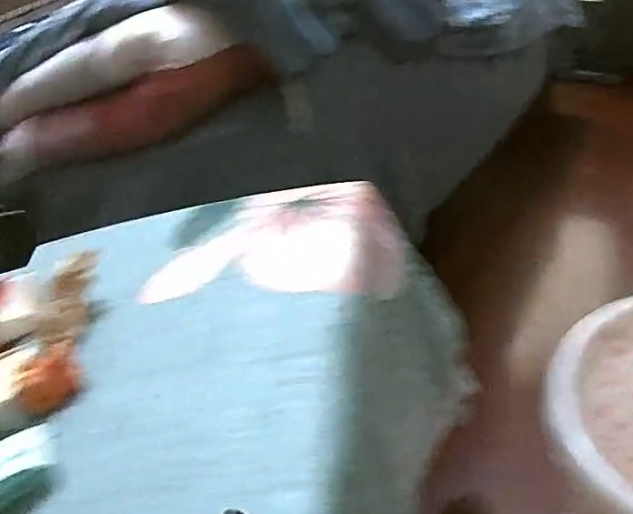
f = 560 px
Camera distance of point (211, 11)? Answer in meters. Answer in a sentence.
Point (211, 11) has a depth from the camera of 0.61 meters.
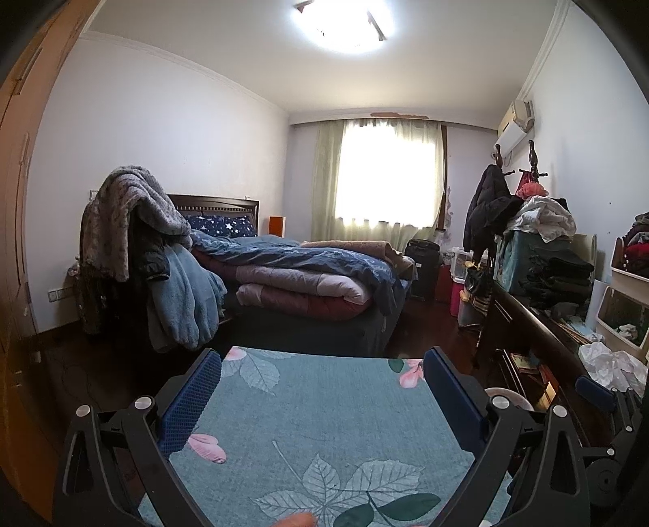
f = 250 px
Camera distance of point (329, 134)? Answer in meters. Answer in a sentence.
Point (329, 134) has a depth from the camera of 3.34 meters.
